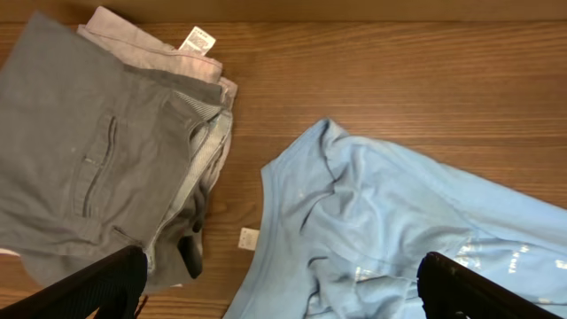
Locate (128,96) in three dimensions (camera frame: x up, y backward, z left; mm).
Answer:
(68, -304, 165)

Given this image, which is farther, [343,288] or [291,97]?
[291,97]

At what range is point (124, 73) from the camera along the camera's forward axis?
305mm

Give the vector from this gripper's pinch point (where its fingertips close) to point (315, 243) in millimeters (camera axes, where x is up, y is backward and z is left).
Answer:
(-71, -269, -40)

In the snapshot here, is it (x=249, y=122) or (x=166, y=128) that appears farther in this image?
(x=249, y=122)

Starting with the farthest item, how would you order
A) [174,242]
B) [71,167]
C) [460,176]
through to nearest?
[460,176] > [71,167] > [174,242]

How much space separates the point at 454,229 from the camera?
0.36 m

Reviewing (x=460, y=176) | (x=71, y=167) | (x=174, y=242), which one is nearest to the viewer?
(x=174, y=242)

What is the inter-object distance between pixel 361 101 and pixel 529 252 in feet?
0.92

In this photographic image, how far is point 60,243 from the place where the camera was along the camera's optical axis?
1.052 ft

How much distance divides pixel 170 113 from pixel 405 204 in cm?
29.9

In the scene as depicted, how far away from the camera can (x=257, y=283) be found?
365mm

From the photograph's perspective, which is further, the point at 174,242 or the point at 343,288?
the point at 343,288

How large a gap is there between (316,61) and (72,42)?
0.29 metres

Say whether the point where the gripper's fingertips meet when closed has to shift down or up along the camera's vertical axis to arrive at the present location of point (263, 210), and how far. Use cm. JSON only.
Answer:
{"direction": "down", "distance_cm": 3.2}

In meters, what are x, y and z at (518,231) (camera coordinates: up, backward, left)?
(-0.090, -0.357, -0.294)

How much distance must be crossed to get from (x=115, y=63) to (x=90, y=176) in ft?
0.42

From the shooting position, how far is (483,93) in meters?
0.38

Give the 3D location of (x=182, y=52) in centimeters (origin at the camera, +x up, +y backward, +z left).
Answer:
(13.7, -36.5, 13.1)

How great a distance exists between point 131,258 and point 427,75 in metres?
0.41

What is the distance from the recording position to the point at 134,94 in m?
0.30

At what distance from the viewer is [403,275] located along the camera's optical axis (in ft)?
1.18

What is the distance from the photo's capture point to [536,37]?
1.259 ft

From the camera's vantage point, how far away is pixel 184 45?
0.41 meters

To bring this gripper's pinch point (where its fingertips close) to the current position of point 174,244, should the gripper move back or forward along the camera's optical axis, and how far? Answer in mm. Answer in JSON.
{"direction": "forward", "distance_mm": 197}

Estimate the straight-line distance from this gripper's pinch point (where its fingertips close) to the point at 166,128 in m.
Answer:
0.24

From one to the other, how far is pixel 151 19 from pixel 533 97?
53.2cm
